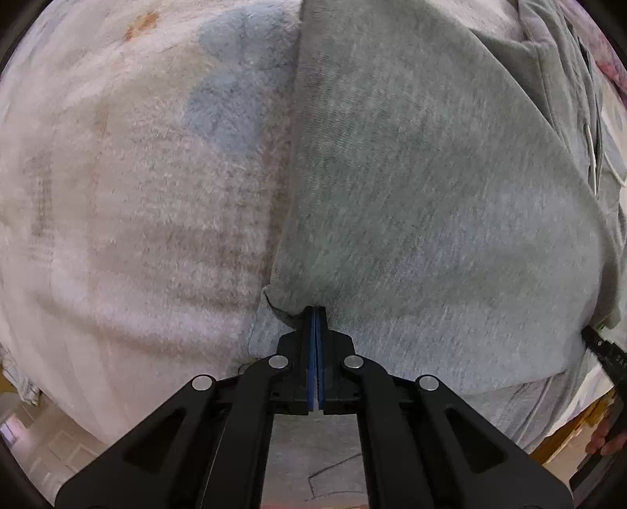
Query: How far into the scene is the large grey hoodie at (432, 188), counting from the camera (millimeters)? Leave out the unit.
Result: 102
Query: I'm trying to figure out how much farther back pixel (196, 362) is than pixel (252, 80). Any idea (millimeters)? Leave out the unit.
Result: 32
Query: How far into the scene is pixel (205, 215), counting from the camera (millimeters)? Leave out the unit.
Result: 120
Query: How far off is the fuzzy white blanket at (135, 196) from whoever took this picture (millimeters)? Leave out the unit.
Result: 116
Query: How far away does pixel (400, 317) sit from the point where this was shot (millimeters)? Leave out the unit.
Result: 123
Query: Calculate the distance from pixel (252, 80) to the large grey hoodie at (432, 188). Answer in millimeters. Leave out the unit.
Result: 111
